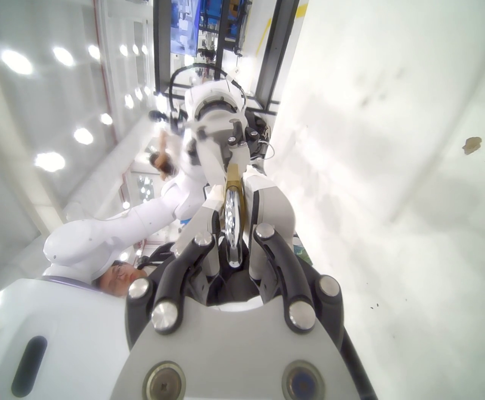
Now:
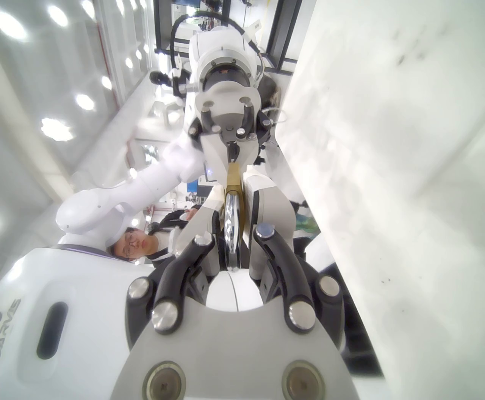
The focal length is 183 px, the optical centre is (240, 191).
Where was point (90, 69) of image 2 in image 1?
[92, 106]
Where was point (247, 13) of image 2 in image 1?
[239, 62]
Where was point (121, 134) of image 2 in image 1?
[117, 167]
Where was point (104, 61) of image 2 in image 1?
[105, 100]
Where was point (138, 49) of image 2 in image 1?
[138, 90]
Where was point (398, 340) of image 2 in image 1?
[392, 368]
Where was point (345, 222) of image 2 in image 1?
[332, 247]
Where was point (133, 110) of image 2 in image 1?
[131, 144]
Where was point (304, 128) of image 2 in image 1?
[289, 161]
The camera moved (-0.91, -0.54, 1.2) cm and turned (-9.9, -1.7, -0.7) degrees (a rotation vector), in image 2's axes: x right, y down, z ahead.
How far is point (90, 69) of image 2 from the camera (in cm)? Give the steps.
Match in image 1: (92, 106)
Lens distortion: too large to triangulate
Depth ≈ 360.3 cm
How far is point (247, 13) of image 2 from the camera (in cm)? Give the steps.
Match in image 1: (239, 62)
Lens distortion: too large to triangulate
Depth ≈ 311.5 cm
